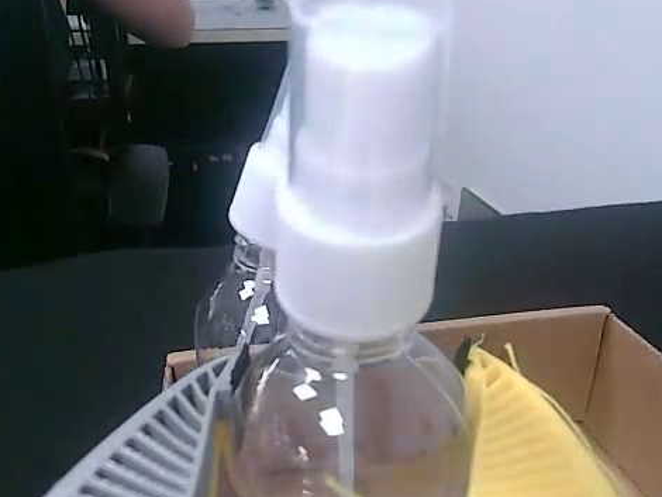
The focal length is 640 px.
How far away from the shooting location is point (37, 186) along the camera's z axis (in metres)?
0.556

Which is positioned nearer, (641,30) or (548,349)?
(548,349)

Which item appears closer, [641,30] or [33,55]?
[33,55]

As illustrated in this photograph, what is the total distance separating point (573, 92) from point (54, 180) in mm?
821

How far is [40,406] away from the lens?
0.258m

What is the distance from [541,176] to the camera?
114.8 centimetres

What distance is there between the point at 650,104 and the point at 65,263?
0.838m

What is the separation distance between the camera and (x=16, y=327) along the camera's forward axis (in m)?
0.304

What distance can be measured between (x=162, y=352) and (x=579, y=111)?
926 millimetres

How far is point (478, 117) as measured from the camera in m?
1.307

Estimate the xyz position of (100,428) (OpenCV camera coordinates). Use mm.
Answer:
(-88, 69, 247)

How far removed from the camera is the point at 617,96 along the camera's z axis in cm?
95.9

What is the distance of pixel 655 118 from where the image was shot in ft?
2.948

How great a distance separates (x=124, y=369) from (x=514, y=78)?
1.058m

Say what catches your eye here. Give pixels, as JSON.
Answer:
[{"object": "bottle", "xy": [341, 438]}]

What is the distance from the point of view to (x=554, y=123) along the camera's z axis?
109.8cm

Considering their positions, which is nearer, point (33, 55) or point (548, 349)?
point (548, 349)

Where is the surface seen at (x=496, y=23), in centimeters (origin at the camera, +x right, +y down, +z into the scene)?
(31.1, -42.4, 120.9)
